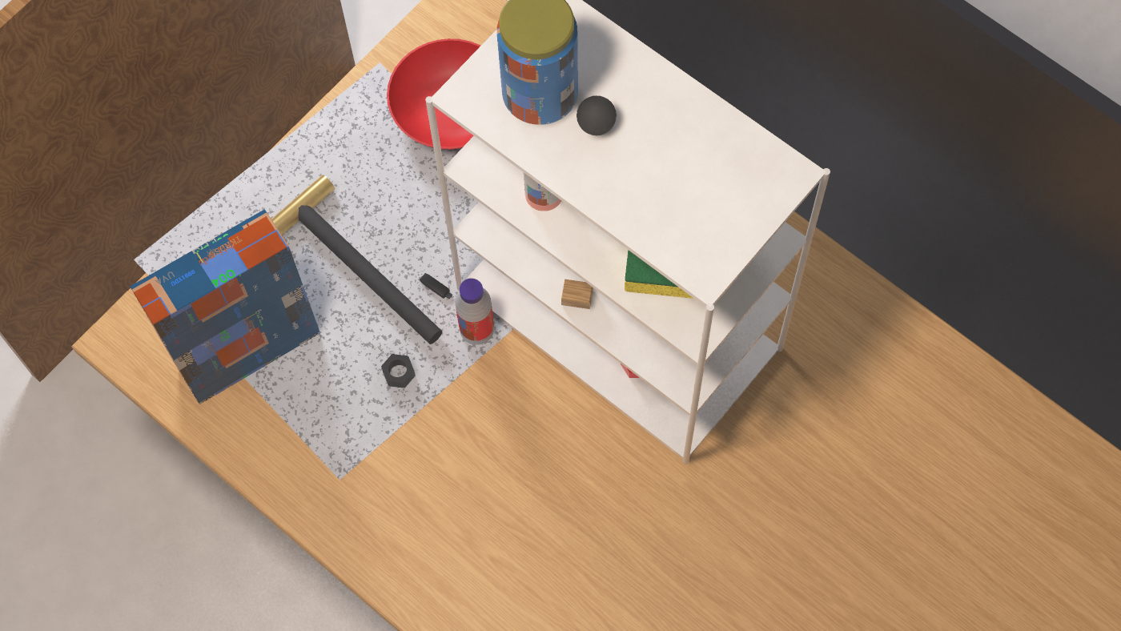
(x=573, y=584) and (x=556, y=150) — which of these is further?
(x=573, y=584)

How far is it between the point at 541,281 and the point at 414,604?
44.0 centimetres

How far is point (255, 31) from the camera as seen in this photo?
303.4 centimetres

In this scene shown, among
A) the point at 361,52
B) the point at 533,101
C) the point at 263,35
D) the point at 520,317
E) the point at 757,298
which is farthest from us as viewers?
the point at 361,52

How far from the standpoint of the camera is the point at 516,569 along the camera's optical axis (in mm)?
2367

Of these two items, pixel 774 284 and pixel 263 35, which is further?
pixel 263 35

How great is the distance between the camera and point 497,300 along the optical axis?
8.198 feet

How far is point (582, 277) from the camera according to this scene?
2.137 meters

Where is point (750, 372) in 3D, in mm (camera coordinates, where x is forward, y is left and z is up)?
(2455, -251, -76)

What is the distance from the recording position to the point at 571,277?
7.620 feet

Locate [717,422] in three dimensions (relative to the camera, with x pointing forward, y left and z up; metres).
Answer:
(2.430, -0.204, -0.140)

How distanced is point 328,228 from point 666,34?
57.7 cm

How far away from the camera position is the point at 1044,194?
2311 millimetres

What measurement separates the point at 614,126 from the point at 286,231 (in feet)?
2.255

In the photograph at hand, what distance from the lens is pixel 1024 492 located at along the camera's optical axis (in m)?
2.396

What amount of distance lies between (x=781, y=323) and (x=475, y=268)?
1.372 ft

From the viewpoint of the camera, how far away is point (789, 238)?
7.054 ft

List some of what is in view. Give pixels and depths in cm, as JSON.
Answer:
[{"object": "ball", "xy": [596, 115], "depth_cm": 197.4}, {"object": "jar", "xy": [538, 59], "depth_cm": 189.0}]
